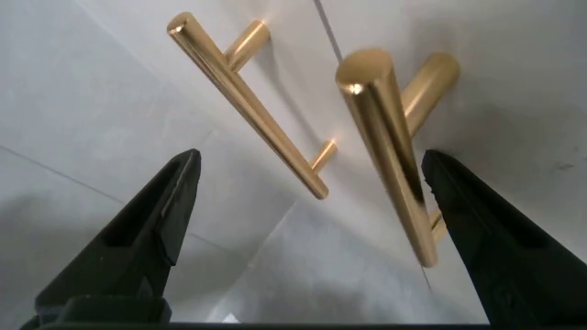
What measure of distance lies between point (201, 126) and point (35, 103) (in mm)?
258

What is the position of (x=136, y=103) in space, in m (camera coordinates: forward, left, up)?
(0.512, 0.267, 0.104)

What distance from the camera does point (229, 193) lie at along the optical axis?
2.442 ft

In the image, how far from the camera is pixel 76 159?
0.501m

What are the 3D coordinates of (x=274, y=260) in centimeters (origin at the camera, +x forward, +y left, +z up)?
(83.7, 5.0, -27.1)

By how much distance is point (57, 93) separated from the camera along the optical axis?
43.9 cm

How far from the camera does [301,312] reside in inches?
29.08

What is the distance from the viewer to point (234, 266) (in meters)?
0.854

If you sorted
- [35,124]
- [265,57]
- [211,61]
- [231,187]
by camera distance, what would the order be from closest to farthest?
[211,61] → [265,57] → [35,124] → [231,187]

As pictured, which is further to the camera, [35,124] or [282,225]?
[282,225]

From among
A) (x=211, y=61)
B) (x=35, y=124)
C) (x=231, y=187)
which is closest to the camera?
(x=211, y=61)

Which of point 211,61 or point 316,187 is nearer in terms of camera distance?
point 211,61

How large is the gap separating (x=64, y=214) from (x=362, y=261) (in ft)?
2.073

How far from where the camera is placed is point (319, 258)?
0.786 metres

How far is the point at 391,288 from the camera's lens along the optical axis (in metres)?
0.680

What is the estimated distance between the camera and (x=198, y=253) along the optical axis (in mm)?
756

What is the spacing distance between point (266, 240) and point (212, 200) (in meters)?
0.240

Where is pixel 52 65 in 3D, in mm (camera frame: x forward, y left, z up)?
(422, 339, 139)

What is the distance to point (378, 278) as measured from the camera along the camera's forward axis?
0.704m

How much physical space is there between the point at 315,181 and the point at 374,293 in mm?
569

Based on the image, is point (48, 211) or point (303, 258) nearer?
point (48, 211)

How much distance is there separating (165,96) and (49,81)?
0.536 feet

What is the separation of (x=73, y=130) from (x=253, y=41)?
44.8 cm
